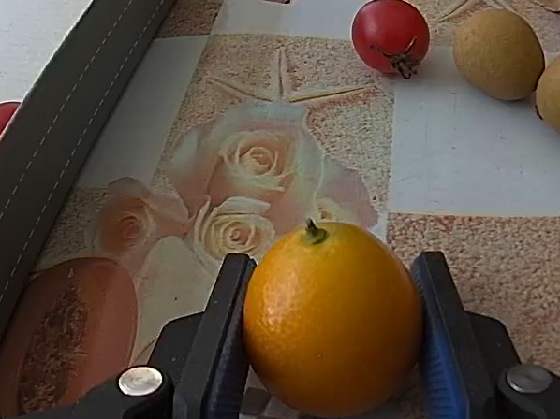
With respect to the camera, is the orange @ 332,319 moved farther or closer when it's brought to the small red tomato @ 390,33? farther
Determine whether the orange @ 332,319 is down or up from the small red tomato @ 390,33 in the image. down
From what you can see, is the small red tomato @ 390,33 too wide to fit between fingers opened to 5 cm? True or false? false
